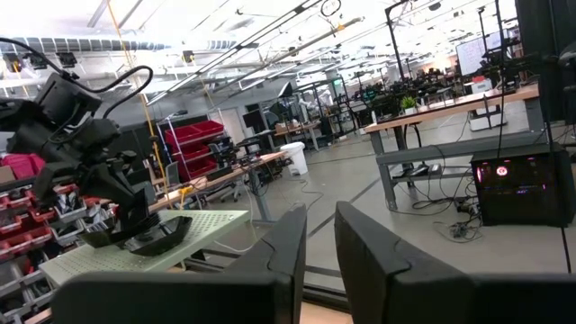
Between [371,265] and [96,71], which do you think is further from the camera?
[96,71]

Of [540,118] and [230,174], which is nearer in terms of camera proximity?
[540,118]

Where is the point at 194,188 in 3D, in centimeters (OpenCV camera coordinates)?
(-78.4, 20.4, 241.1)

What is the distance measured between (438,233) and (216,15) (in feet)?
12.34

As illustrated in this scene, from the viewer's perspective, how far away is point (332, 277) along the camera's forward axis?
1.96m

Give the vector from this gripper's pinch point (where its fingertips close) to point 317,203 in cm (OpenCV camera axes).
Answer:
(33.0, 47.2, 347.9)

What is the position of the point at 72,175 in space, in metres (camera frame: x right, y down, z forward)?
(-0.333, 0.017, 0.442)

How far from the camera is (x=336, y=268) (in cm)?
206.7

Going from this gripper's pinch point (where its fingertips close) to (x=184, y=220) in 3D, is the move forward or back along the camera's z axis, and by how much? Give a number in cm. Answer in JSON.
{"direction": "forward", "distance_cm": 30.8}

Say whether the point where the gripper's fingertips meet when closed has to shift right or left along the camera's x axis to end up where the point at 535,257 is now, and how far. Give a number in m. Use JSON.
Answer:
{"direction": "right", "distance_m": 1.335}

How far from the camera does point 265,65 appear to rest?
487.2cm

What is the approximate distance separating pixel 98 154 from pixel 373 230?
0.53 meters

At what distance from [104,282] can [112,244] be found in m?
0.55

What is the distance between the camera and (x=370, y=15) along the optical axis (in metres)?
4.63

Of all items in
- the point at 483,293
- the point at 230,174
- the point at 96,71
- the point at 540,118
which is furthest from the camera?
the point at 96,71

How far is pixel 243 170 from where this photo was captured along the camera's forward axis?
111.02 inches

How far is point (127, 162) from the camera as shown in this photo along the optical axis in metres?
0.56

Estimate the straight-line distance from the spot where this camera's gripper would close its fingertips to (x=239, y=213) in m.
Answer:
0.36

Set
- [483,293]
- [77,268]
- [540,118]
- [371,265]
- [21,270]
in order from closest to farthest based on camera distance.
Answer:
[483,293] → [371,265] → [77,268] → [21,270] → [540,118]

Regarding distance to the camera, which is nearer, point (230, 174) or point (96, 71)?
point (230, 174)

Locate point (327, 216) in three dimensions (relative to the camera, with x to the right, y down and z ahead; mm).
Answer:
(401, 560, 3107)

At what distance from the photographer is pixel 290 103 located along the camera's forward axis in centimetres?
511.6

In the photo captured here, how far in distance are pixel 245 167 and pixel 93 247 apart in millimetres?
2388

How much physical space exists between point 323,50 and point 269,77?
1012mm

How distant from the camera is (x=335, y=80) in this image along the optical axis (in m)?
4.97

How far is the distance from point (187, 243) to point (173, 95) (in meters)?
4.85

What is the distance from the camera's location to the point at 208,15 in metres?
3.87
